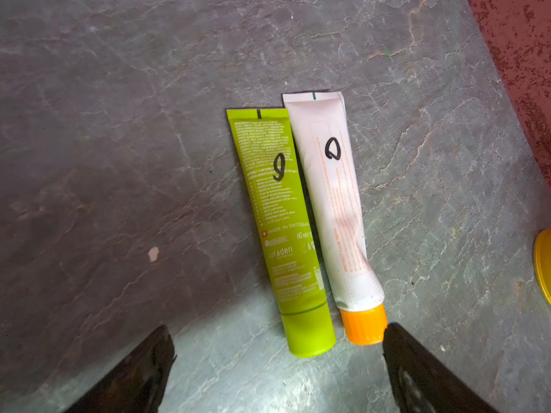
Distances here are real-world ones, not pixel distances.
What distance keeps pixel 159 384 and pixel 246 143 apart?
0.125m

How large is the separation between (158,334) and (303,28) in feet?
0.767

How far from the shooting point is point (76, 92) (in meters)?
0.134

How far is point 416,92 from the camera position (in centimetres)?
23.9

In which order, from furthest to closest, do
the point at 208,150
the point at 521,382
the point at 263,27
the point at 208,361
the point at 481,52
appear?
1. the point at 481,52
2. the point at 521,382
3. the point at 263,27
4. the point at 208,150
5. the point at 208,361

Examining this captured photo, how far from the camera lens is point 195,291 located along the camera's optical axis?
0.450 ft

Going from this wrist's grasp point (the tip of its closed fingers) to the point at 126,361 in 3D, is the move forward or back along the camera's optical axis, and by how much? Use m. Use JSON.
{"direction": "back", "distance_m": 0.021}

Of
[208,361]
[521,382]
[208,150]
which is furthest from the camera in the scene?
[521,382]

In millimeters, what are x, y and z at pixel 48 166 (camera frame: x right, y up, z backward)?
(-120, 20, -124)

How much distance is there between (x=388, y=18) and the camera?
247mm

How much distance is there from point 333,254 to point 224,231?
7.2 cm

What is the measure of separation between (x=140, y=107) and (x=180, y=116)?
0.92 inches

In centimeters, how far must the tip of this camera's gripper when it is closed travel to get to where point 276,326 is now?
5.9

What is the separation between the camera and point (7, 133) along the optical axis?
0.120 meters

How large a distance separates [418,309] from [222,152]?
195 mm

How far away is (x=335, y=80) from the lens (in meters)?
0.204

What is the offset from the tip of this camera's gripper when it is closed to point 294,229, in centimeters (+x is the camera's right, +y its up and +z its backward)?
(1.1, 3.7, -4.6)

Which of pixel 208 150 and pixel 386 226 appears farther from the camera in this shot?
pixel 386 226

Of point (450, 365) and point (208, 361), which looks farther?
point (450, 365)

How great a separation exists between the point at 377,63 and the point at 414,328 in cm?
22.9

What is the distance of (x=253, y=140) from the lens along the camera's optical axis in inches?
6.19

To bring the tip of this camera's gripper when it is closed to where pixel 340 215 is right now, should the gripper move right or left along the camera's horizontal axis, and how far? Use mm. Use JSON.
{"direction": "right", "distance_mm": 43}

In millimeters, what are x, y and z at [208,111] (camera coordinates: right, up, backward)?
(-46, 61, -160)

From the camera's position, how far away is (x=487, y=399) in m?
0.199

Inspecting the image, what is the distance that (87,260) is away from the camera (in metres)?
0.122

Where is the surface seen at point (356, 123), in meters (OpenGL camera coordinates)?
(0.072, 0.069, -0.204)
